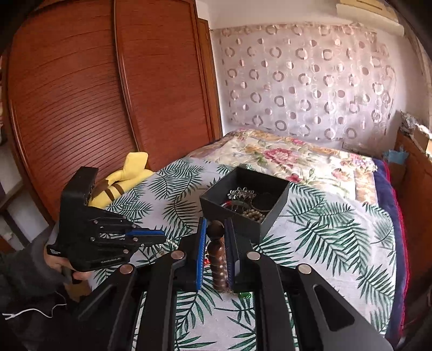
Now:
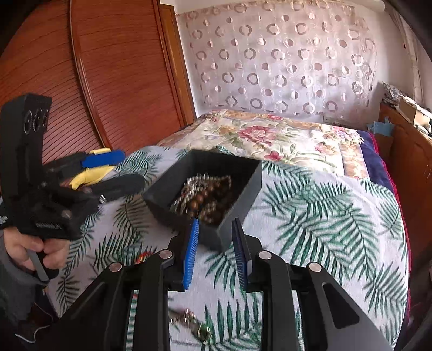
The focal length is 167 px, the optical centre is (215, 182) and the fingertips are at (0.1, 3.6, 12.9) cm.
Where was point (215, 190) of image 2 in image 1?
[252, 200]
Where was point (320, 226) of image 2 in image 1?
[327, 232]
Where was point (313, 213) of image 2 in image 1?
[323, 223]
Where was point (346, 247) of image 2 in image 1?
[345, 249]
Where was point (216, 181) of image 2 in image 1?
[253, 194]
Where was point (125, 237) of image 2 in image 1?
[175, 229]
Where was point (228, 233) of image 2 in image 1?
[265, 229]
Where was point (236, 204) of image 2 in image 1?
[272, 209]
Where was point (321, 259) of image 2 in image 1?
[326, 255]
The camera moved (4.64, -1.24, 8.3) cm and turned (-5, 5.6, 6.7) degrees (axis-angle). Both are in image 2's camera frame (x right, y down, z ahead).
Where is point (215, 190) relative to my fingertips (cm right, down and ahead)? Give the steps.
Same point in image 1: (252, 200)
Lens distortion: too large to triangulate
Estimated depth: about 26.0 cm
Right of the camera = (x - centre x) * depth / focal length = (215 - 215) * 26.0 / 167 = 0.0 cm
Down from the camera = (y - centre y) * depth / focal length = (190 - 182) * 26.0 / 167 = 1.2 cm
Offset = (right, down, depth) - fingertips = (0.0, 1.2, 26.0) - (0.1, 3.6, 12.9) = (-0.1, -2.4, 13.1) cm
Between the fingers? no
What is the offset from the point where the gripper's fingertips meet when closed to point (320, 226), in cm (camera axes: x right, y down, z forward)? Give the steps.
Same point in image 1: (327, 232)
Lens distortion: too large to triangulate
Estimated depth: about 18.6 cm
Right of the camera: about 14.2 cm
Down from the camera: about 5.9 cm
Offset = (right, down, depth) - fingertips = (14.2, 5.9, 18.6) - (0.1, 3.6, 12.9) = (14.1, 2.3, 5.7) cm
Between the fingers? no
